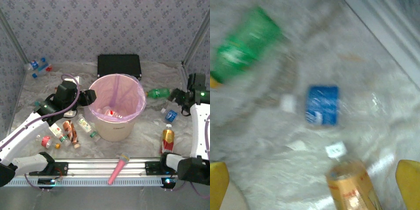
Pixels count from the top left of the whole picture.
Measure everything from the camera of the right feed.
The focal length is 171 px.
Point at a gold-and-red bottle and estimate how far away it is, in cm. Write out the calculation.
Pixel: (349, 188)
Opposite edges: (329, 188), (367, 173)
Span in pixels = sqrt((367 - 329)**2 + (188 - 173)**2) = 41 px
Real span ~ 6.2 cm
Depth = focal length * real span / span in pixels = 171 * 6.2 / 41 = 25.9 cm
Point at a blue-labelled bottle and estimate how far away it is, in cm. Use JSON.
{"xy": [321, 105], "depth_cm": 24.5}
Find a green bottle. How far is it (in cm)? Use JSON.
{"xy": [242, 46], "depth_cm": 27.2}
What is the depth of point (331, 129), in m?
0.306
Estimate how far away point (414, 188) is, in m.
0.079
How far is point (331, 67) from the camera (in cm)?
30.6
